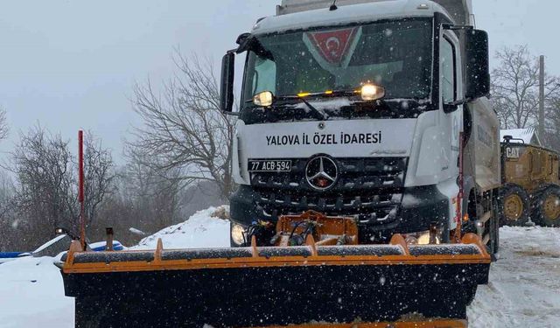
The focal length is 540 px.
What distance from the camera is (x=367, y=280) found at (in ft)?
10.3

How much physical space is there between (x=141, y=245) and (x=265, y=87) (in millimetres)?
10082

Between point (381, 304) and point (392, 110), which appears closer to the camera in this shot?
point (381, 304)

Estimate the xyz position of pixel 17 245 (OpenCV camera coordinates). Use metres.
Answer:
(-11.19, 3.46, 22.78)

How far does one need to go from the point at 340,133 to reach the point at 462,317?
1.75 meters

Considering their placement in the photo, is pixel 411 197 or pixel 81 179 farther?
pixel 411 197

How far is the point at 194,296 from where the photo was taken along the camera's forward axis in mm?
3180

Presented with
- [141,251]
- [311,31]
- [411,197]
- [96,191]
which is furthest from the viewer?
[96,191]

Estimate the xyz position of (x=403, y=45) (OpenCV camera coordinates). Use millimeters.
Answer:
(1060, -1019, 4582)

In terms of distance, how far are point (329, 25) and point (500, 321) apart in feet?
11.3

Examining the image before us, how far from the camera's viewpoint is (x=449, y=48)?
16.1 feet

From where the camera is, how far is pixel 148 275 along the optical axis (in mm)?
3104

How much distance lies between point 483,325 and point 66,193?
20.8 meters

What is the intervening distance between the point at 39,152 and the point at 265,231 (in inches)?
863

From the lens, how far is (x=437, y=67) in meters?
4.49

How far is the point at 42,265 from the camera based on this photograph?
26.7 feet

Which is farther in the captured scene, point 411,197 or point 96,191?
point 96,191

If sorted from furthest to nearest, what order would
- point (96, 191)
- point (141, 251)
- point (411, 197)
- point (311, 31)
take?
point (96, 191)
point (311, 31)
point (411, 197)
point (141, 251)

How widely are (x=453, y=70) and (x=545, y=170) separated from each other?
48.5ft

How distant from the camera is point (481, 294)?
6727 millimetres

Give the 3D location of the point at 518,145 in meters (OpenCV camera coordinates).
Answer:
(7.05, -0.54, 15.81)

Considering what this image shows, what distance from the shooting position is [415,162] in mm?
4246

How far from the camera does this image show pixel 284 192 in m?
4.62
